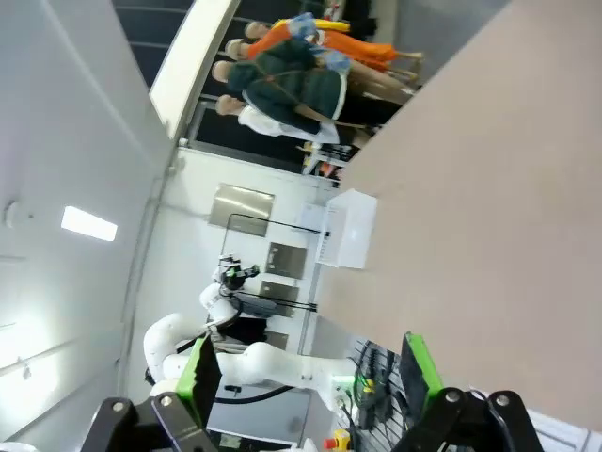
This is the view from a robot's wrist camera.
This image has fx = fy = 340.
Input: The basket seen at (349,230) is less than 0.7 metres from camera, true? Answer yes or no.
Output: No
Input: How far off is the spot at (523,278) from the basket seen at (349,230)?
Output: 0.54 metres
Input: Farther one, the spot at (102,304) or the spot at (540,69)?
Output: The spot at (102,304)
Input: What's the camera's distance to the spot at (326,157)?
Output: 3.31 metres
Input: Farther one, the spot at (523,278) or the spot at (41,349)?
Output: The spot at (41,349)
